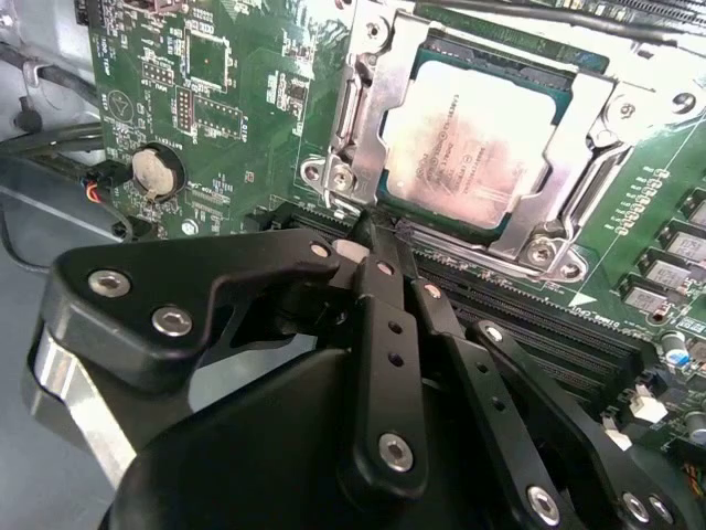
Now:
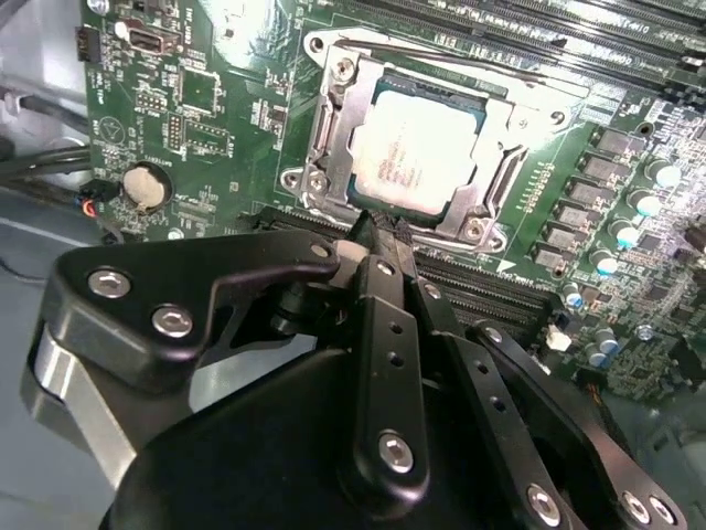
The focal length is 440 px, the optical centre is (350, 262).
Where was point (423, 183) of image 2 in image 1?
[475, 187]
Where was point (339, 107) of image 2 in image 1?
[369, 82]
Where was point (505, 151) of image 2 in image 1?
[596, 150]
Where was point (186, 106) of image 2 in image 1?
[195, 79]
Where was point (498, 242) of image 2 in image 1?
[574, 269]
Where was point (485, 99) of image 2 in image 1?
[573, 75]
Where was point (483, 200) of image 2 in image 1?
[558, 214]
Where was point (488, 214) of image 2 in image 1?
[562, 233]
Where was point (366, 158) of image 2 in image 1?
[402, 150]
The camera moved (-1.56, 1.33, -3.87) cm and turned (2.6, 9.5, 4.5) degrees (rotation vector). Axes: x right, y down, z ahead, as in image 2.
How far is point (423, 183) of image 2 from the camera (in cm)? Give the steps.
Same point in image 1: (475, 187)
Lens distortion: small
With the camera's turn undone = (475, 187) rotated by (-2.6, -9.5, -4.5) degrees = (393, 203)
Disparity in x = 393 − 423 = -30 px
Pixels from centre = 393 − 350 = 43 px
Depth = (focal length × move right − pixels from centre × move ahead) / disparity = (440 × (-1.56) − 43 × (-3.87)) / (-30) = (-686.4 − (-166.41)) / (-30) = -519.99 / (-30) = 17.3 cm
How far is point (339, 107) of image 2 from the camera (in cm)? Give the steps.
Same point in image 1: (369, 82)
Lens distortion: small
With the camera's turn undone = (369, 82) rotated by (-2.6, -9.5, -4.5) degrees = (283, 105)
Disparity in x = 283 − 339 = -56 px
Pixels from centre = 283 − 350 = -67 px
Depth = (focal length × move right − pixels from centre × move ahead) / disparity = (440 × (-1.56) − (-67) × (-3.87)) / (-56) = (-686.4 − 259.29) / (-56) = -945.69 / (-56) = 16.9 cm
